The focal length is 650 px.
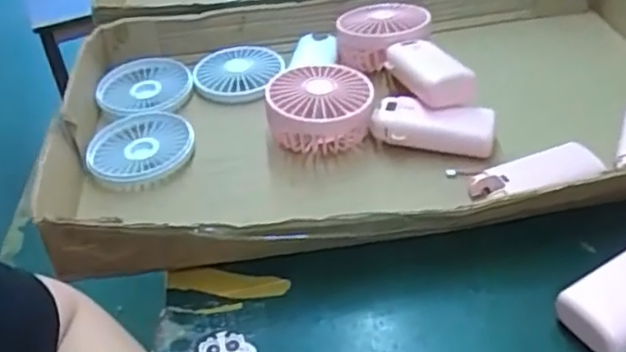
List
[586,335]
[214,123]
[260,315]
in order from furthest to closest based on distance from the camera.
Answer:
[214,123] > [260,315] > [586,335]

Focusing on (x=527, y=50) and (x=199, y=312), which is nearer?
(x=199, y=312)

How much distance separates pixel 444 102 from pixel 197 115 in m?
0.227

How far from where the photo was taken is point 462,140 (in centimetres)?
50.2

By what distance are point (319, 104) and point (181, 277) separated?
0.177m

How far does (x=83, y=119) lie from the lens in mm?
587

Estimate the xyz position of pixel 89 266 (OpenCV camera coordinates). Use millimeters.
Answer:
(-150, 61, 436)

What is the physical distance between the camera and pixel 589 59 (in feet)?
2.080

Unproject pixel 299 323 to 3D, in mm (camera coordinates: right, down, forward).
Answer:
(-9, 93, 409)

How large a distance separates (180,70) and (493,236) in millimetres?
342

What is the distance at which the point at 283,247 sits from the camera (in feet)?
1.421

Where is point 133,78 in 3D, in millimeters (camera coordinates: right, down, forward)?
(-173, -94, 625)

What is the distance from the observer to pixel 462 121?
1.653 feet

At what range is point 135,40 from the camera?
633 millimetres

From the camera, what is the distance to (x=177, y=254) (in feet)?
1.424

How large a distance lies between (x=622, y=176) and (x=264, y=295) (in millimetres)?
243

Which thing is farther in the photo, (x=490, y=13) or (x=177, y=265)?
(x=490, y=13)

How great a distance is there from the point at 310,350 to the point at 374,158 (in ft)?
0.605

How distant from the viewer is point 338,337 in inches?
15.61

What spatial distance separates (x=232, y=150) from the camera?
555 millimetres

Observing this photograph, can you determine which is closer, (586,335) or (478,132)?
(586,335)

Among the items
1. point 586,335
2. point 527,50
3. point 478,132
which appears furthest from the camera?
point 527,50

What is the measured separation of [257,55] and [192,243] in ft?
0.889
